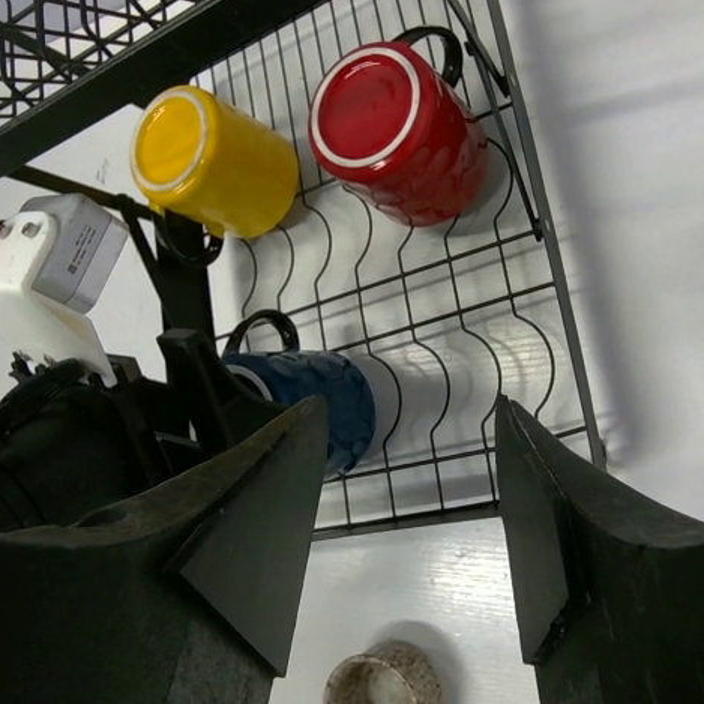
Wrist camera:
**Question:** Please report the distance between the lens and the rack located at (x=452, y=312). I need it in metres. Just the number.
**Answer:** 0.406

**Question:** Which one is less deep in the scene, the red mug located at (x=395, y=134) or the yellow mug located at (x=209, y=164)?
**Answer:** red mug

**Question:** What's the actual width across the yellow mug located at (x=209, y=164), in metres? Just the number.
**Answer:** 0.081

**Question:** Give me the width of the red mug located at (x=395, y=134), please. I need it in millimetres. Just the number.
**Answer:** 96

